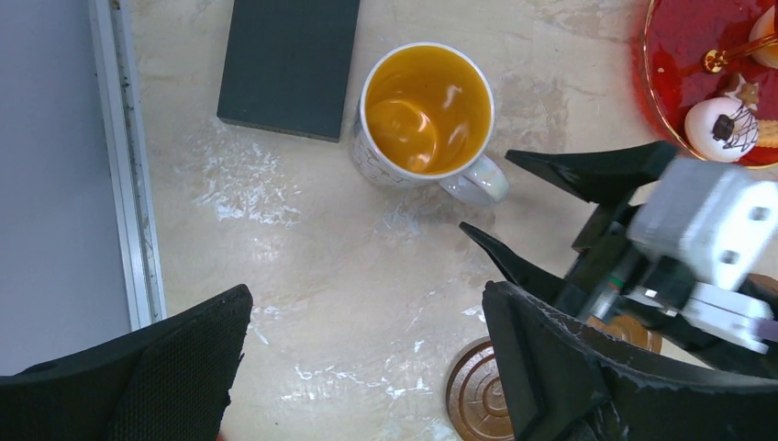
What is the remaining forward travel for the fingers to reach the dark block (m)?

0.237

how far left or right do the fingers have to go to be in line with the dark block
[m]

0.080 left

